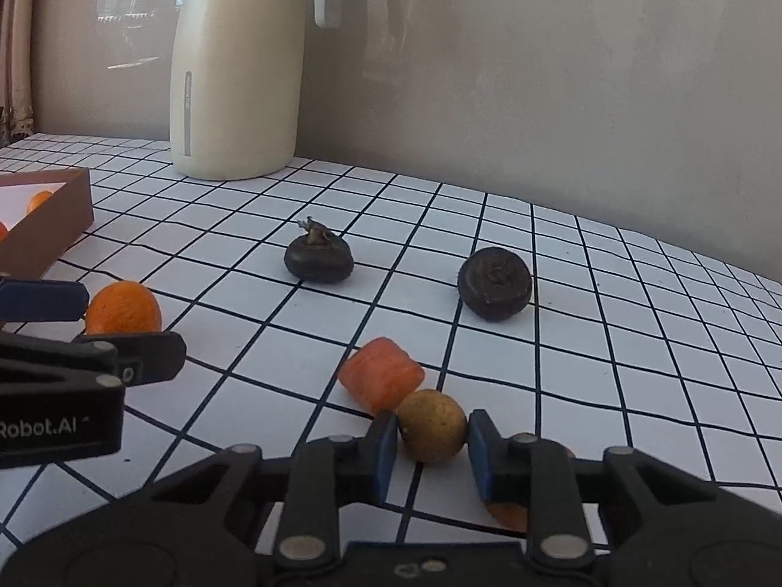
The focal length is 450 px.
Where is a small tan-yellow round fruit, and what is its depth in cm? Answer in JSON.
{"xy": [433, 425], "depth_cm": 14.0}
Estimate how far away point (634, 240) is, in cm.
42.0
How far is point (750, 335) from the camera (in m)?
0.304
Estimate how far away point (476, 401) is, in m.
0.202
